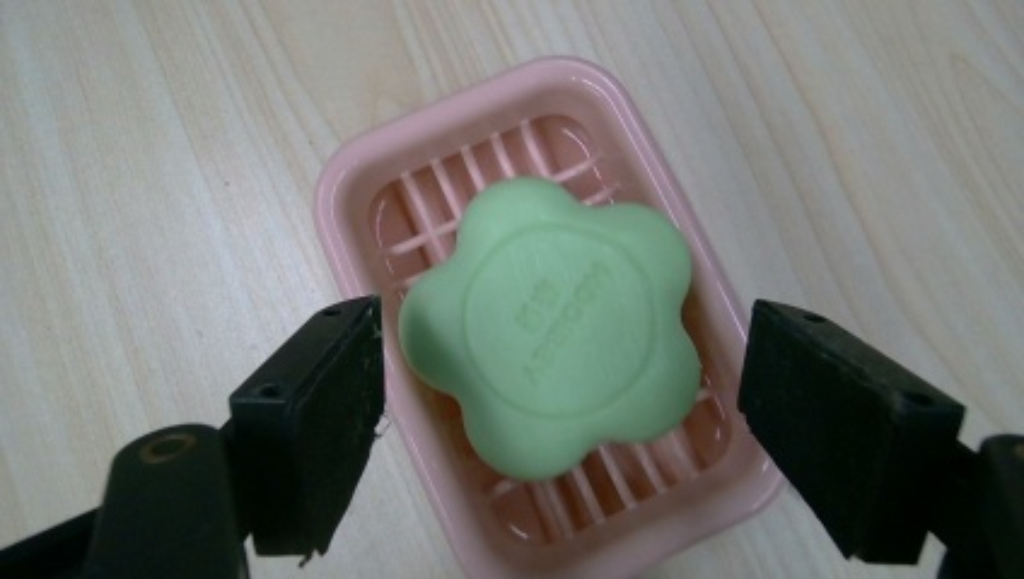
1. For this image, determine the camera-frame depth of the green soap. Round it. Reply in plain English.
Close to 11 centimetres.
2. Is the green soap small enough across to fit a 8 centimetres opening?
Yes
